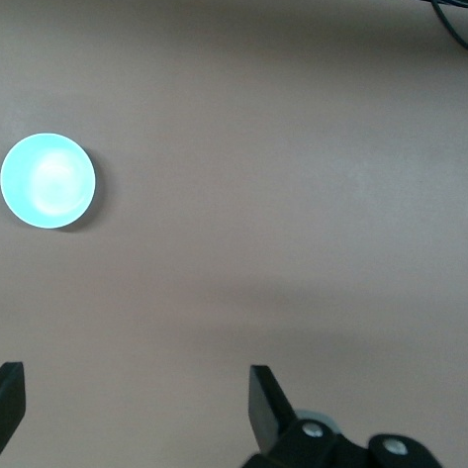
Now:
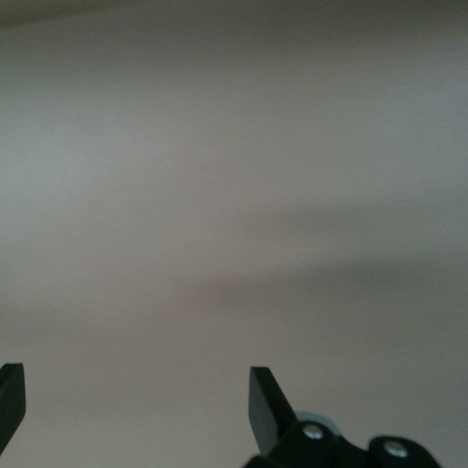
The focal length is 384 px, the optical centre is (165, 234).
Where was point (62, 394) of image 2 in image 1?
out of view
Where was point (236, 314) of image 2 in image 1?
[94, 249]
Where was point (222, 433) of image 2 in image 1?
[59, 353]
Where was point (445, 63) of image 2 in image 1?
[286, 92]
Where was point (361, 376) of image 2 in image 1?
[183, 321]
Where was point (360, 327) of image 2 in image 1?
[189, 280]
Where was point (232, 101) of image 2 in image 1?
[127, 74]
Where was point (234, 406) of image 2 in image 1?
[74, 329]
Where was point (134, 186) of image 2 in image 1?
[31, 121]
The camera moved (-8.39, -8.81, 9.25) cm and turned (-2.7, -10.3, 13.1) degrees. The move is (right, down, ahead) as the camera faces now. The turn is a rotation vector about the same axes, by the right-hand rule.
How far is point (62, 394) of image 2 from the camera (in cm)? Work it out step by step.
Match in image 1: out of view, so can't triangulate
Depth by eye ≈ 50.2 cm
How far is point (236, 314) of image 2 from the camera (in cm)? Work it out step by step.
Match in image 1: (94, 249)
Lens distortion: small
With the camera's turn undone = (94, 249) rotated by (2.7, 10.3, -13.1) degrees = (166, 239)
Disparity in y = 239 − 314 = -75 px
Pixels from centre = 239 − 234 = 5 px
Depth = (focal length × move down − pixels from centre × move ahead) / disparity = (384 × (-8.81) − 5 × 9.25) / (-75) = (-3383.04 − 46.25) / (-75) = -3429.29 / (-75) = 45.7 cm
